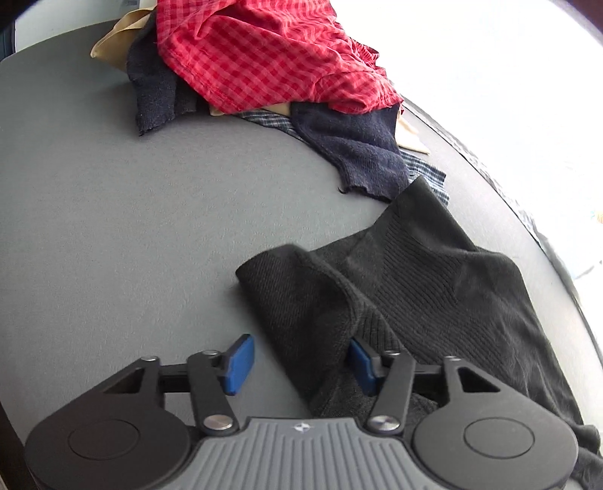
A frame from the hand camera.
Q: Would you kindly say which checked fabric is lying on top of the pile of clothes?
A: The red checked fabric
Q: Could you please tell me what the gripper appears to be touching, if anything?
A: A dark ribbed garment
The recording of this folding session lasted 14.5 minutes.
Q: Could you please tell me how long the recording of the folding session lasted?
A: The recording lasted 14.5 minutes.
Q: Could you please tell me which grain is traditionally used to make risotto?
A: Rice
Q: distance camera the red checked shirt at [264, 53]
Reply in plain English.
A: It's about 0.237m away.
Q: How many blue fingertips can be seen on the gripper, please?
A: Two
